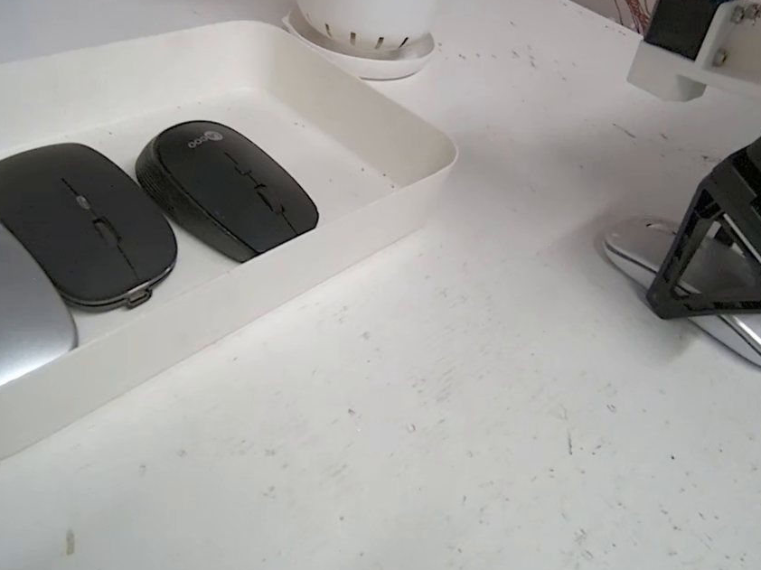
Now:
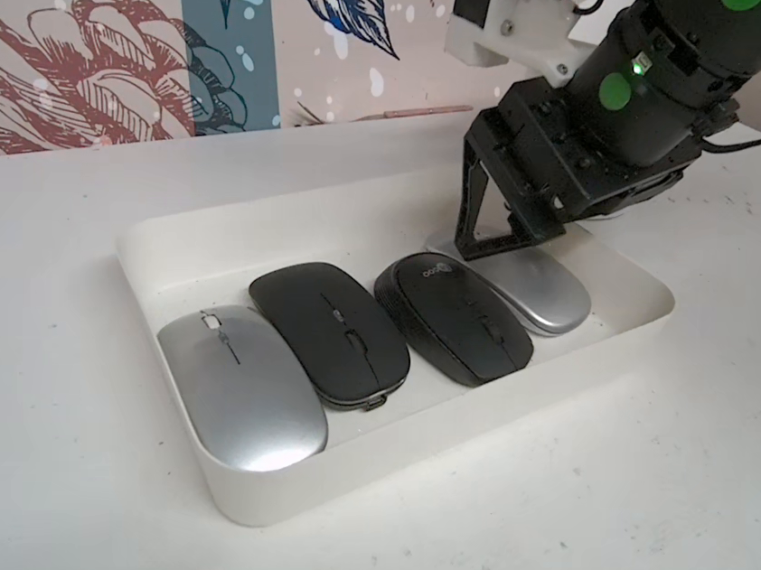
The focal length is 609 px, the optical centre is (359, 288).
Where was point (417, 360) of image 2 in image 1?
[186, 243]
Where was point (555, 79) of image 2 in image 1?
moved
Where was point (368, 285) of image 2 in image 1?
[126, 164]
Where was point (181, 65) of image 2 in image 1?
out of view
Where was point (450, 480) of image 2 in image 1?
[231, 367]
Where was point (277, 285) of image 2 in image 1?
[9, 174]
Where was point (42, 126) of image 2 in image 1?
out of view
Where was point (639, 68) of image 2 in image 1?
moved
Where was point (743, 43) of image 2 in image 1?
moved
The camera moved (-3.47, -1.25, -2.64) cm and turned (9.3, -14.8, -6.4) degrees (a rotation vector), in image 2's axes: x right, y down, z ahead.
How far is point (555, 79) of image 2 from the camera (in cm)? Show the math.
In image 1: it moved, so can't triangulate
Estimated depth ~ 29.4 cm
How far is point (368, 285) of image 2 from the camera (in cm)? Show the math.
In image 1: (126, 164)
Lens distortion: small, but non-square pixels can throw off triangulation
Estimated depth ~ 39.2 cm
